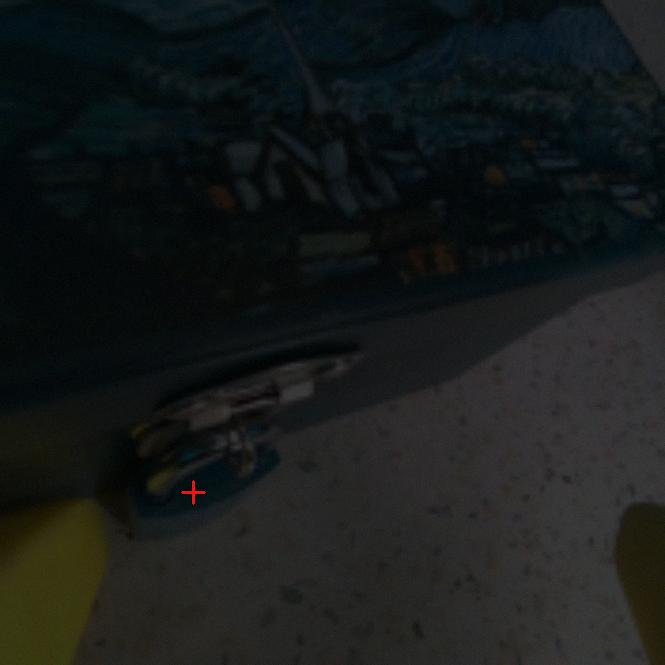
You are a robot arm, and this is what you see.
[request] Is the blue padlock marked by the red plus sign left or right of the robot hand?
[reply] left
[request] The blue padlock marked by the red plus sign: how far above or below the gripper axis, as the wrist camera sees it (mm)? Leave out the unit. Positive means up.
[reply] +9
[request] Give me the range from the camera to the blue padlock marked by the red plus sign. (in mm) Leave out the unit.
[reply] 88
